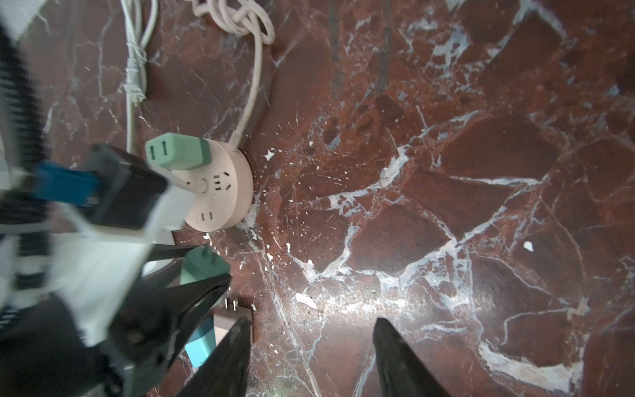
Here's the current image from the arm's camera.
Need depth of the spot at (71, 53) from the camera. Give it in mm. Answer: The camera is 391mm from the spot at (71, 53).
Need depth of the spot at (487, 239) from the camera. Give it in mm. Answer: The camera is 182mm from the spot at (487, 239).
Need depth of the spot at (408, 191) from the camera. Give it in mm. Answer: The camera is 202mm from the spot at (408, 191).
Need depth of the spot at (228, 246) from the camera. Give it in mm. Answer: The camera is 287mm from the spot at (228, 246).
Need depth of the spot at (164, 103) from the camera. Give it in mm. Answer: The camera is 313mm from the spot at (164, 103).
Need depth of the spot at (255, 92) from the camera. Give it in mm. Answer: The camera is 236mm from the spot at (255, 92).
